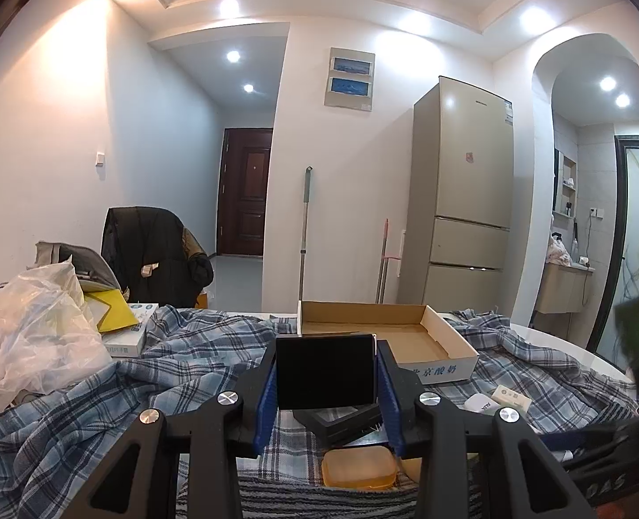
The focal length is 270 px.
### Say the depth of the spot at (219, 289). Use a full sentence.
From the lens, the spot at (219, 289) is about 9.2 ft away.

### Find the distance between the spot at (521, 364) and the camera. Use a full sentence.
From where the picture was taken, the spot at (521, 364) is about 1.1 ft away.

### Is the spot at (269, 491) nearer to the camera than the spot at (411, 179), or the other way round? Use a full sentence.
Of the spot at (411, 179) and the spot at (269, 491), the shallower in depth is the spot at (269, 491).

### please estimate depth for the spot at (324, 383)
Use a full sentence.
The z-distance from the camera to the spot at (324, 383) is 0.3 ft.

### How far does the camera sit from the spot at (153, 128)? Use a full sentence.
The picture puts the spot at (153, 128) at a depth of 6.6 ft.

### Find out if the spot at (137, 139) is farther than 2.8 ft from the camera
True or false?
True.

### Now find how far the spot at (411, 179) is from the spot at (269, 491). Use a full sentence.
In the real scene, the spot at (269, 491) and the spot at (411, 179) are separated by 6.0 ft, point to point.

